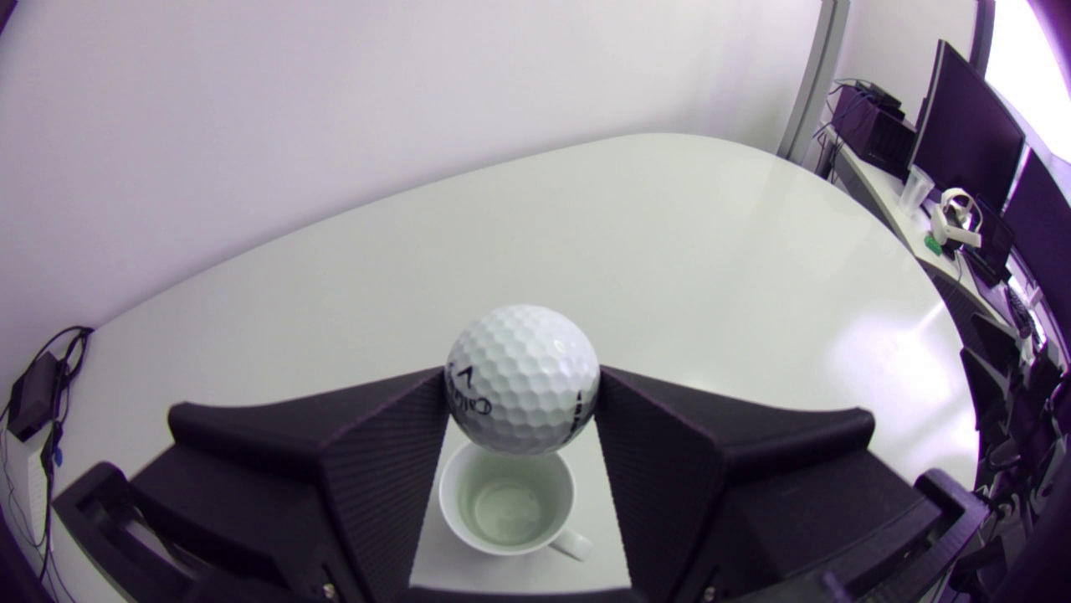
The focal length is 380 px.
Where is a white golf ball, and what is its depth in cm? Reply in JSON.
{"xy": [524, 379], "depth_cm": 10.8}
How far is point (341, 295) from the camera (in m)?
0.421
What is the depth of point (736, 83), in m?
0.812
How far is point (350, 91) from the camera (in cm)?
42.1
